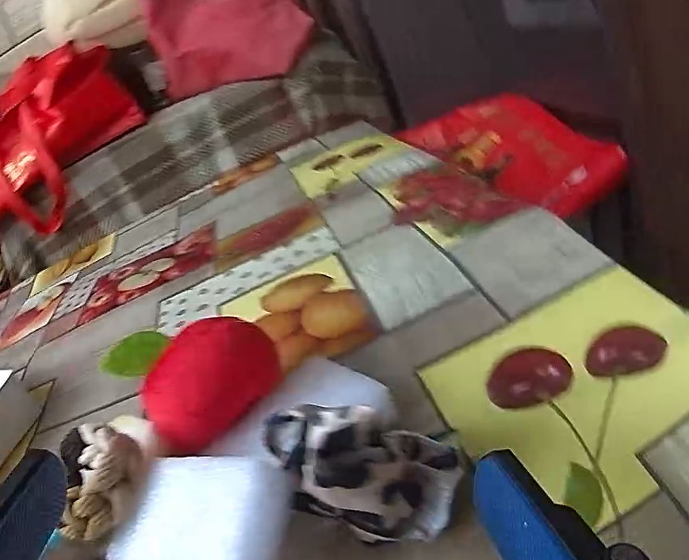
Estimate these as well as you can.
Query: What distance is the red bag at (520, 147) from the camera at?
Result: The depth of the red bag at (520, 147) is 631 millimeters.
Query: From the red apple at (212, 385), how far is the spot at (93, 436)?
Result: The segment joining the red apple at (212, 385) and the spot at (93, 436) has a length of 57 millimeters.
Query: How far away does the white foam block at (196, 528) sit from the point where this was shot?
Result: The white foam block at (196, 528) lies at roughly 138 millimeters from the camera.
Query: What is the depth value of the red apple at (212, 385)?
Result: Relative to the camera, the red apple at (212, 385) sits at a depth of 195 millimeters.
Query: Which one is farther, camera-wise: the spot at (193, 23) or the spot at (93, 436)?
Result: Out of the spot at (193, 23) and the spot at (93, 436), the one further from the camera is the spot at (193, 23).
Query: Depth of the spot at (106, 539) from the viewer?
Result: The distance between the lens and the spot at (106, 539) is 171 millimeters.
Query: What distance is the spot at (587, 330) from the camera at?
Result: Measured from the camera, the spot at (587, 330) is 209 millimeters away.
